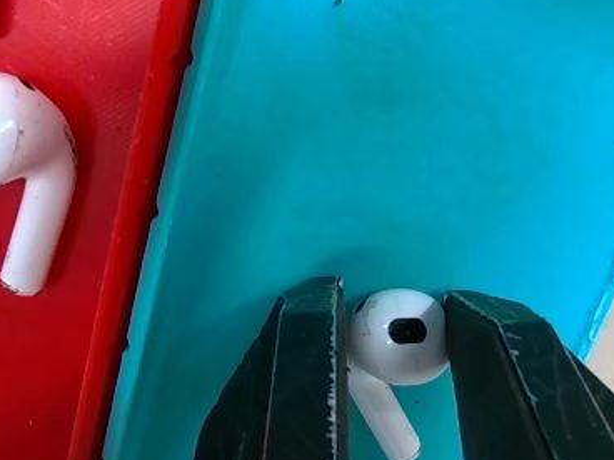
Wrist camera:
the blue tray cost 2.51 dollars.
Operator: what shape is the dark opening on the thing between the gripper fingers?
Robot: it's a rounded oval.
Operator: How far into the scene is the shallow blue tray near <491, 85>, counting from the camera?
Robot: about 9.6 cm
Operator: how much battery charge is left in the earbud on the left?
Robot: i can't tell the battery level from a photo.
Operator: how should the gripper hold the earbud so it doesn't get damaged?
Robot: use a light, steady squeeze, since its smooth plastic could slip or crack under too much force.
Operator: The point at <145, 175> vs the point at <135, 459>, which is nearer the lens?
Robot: the point at <145, 175>
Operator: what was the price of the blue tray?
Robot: it cost 2.51 dollars.
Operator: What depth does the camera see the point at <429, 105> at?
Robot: about 9.6 cm
